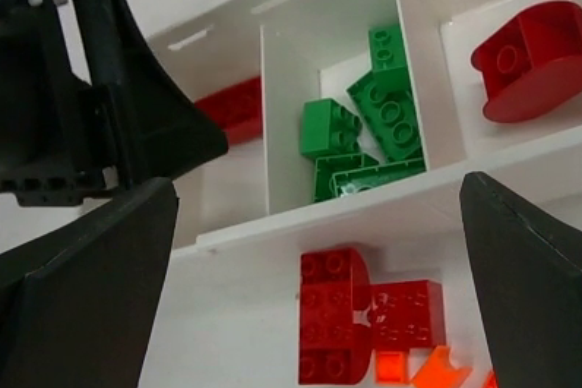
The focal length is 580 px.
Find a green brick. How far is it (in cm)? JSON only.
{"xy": [329, 126], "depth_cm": 32.1}
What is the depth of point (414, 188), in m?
0.23
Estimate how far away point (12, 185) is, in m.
0.26
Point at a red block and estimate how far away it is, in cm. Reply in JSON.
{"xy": [541, 60], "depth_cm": 25.4}
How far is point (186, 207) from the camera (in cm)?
41.3
